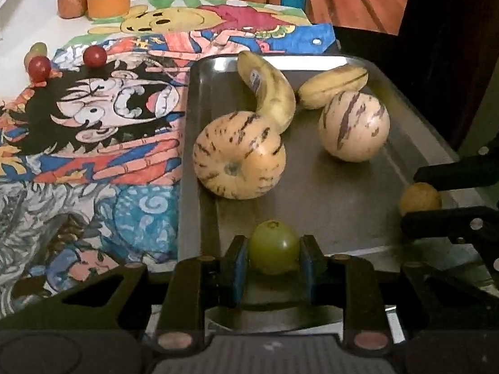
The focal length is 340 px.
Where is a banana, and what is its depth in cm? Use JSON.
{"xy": [270, 91], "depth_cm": 25.7}
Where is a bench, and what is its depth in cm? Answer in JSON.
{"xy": [0, 48], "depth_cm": 35.2}
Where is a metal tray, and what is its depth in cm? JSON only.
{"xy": [342, 211], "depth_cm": 20.4}
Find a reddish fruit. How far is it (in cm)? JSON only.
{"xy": [72, 2], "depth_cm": 46.7}
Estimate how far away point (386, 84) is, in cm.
32.6
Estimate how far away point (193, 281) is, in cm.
8.7
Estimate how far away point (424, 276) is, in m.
0.09
